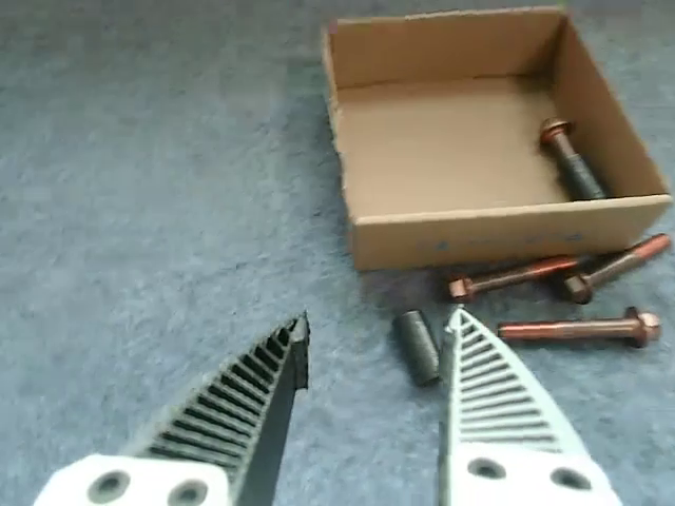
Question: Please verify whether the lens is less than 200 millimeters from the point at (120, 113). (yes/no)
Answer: No.

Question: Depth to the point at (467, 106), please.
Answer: 323 millimeters.

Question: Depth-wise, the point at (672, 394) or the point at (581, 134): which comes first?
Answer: The point at (672, 394) is closer.

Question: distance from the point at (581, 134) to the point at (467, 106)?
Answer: About 73 millimeters.

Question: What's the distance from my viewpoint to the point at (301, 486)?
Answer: Around 217 millimeters.

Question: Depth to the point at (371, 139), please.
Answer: Roughly 312 millimeters from the viewpoint.

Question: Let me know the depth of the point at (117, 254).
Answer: The depth is 283 millimeters.

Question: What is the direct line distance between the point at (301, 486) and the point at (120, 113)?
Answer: About 278 millimeters.

